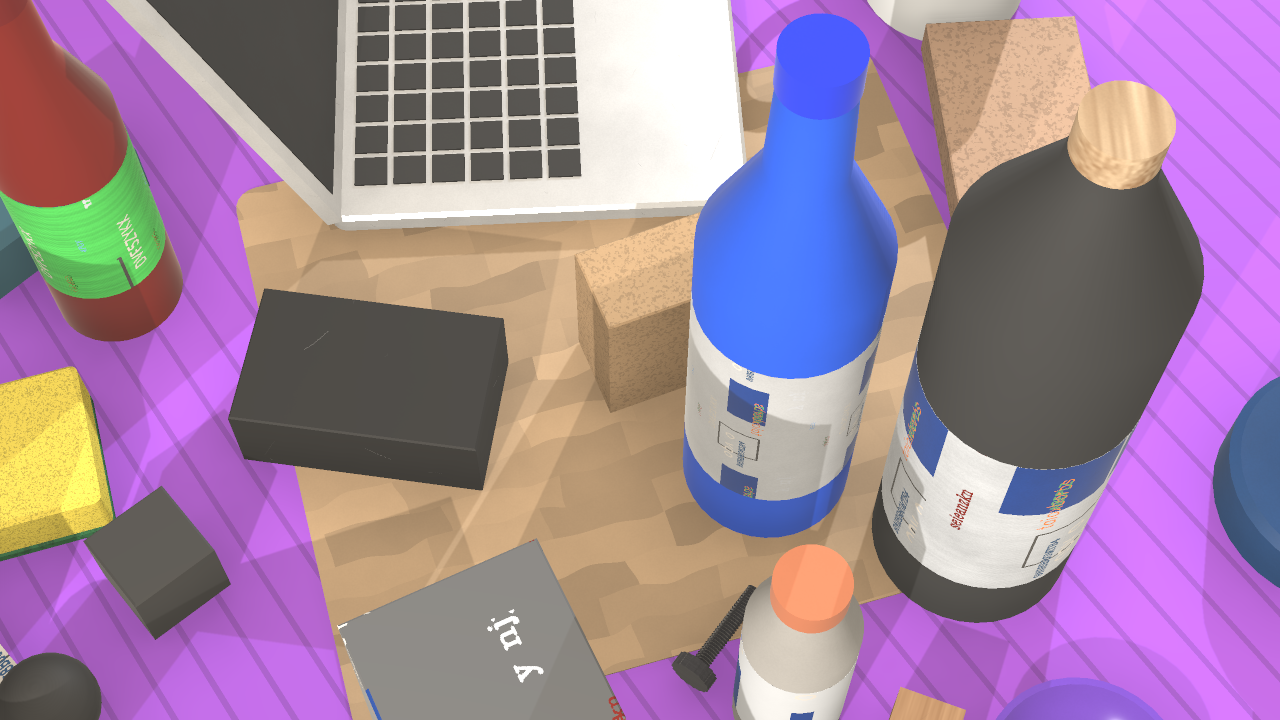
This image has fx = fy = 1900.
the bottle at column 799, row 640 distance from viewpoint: 70.6 cm.
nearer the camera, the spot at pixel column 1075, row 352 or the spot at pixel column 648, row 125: The spot at pixel column 1075, row 352.
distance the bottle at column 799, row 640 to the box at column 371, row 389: 24.1 cm.
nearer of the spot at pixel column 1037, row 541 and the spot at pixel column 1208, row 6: The spot at pixel column 1037, row 541.
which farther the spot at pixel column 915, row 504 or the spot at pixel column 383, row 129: The spot at pixel column 383, row 129.
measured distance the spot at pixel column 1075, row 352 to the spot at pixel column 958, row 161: 31.4 cm.
